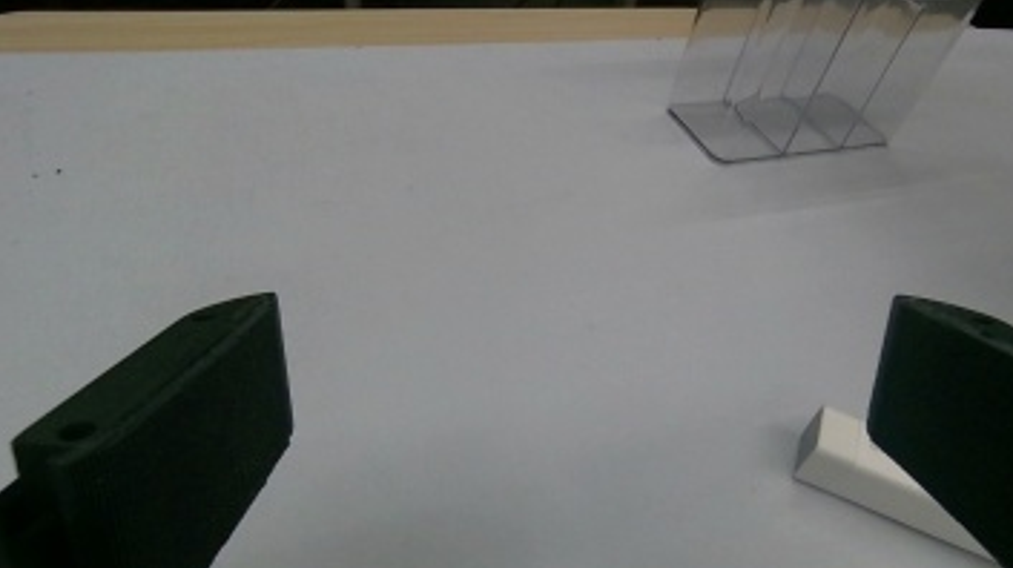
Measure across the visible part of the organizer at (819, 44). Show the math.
Actual span: about 13.5 cm
Opposite edges: (681, 65), (936, 65)
Span in the image = 936 - 681 = 255 px
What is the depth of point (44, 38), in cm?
35.1
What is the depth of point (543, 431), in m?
0.203
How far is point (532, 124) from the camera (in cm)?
32.8
